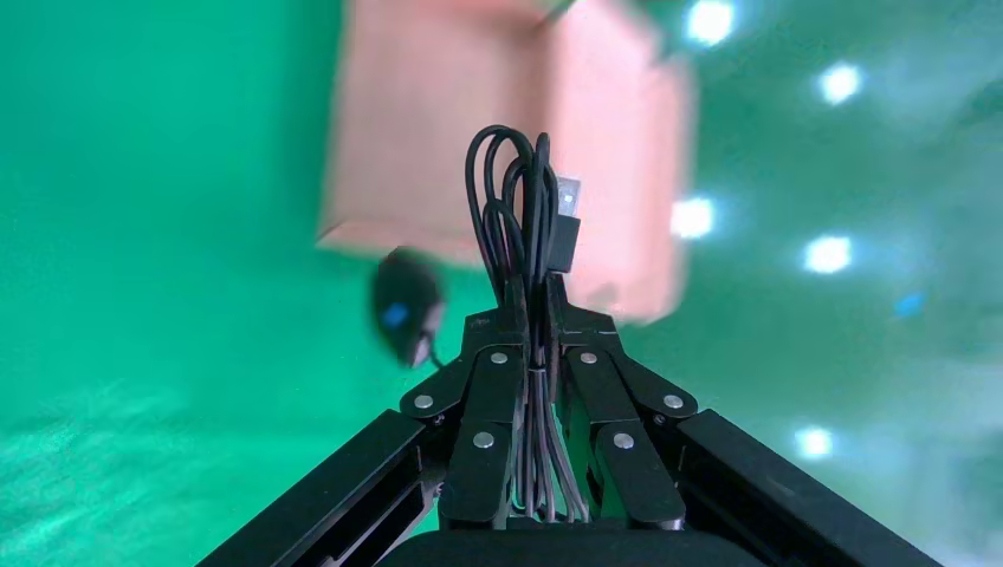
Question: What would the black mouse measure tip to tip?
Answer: Roughly 94mm

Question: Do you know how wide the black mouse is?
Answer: Roughly 56mm

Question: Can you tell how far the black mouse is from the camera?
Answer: Roughly 413mm

